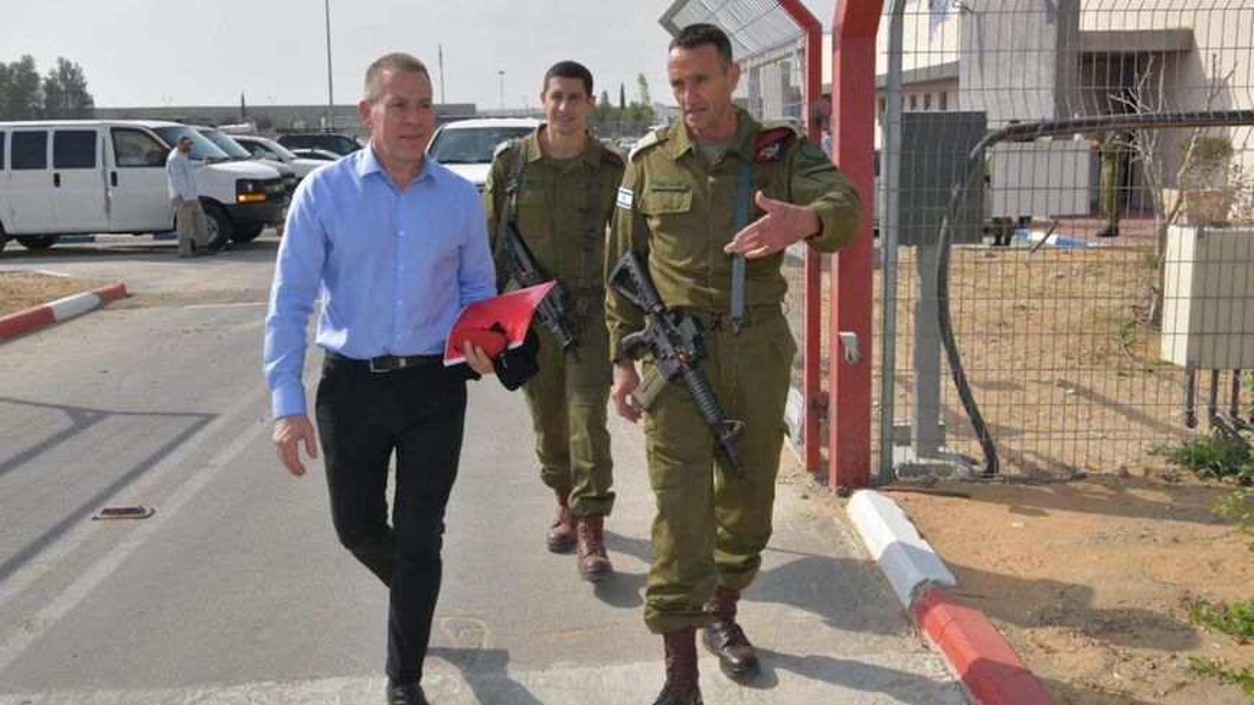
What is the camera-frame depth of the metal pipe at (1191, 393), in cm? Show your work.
Edges: (1190, 365), (1190, 428)
Real size across the view ~ 33.5 cm
Size in pixels = 428 - 365 = 63 px
Focal length ~ 1180 px
Depth = focal length * real size / size in pixels = 1180 * 33.5 / 63 = 627.5 cm
